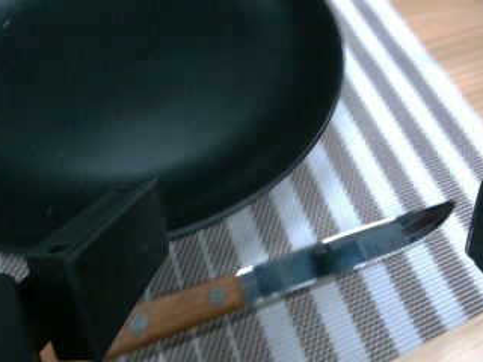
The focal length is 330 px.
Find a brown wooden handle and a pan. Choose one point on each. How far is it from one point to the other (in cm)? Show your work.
Brown wooden handle: at (163, 317), depth ≈ 11.4 cm
Pan: at (130, 91), depth ≈ 16.2 cm
Offset across the image ≈ 9.9 cm
Depth offset = 16.2 − 11.4 = 4.8 cm
Distance = √(offset across the image² + depth offset²) = √(9.9² + 4.8²) = 11.0 cm
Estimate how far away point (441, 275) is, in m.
0.141
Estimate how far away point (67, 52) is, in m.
0.170
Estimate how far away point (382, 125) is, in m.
0.176
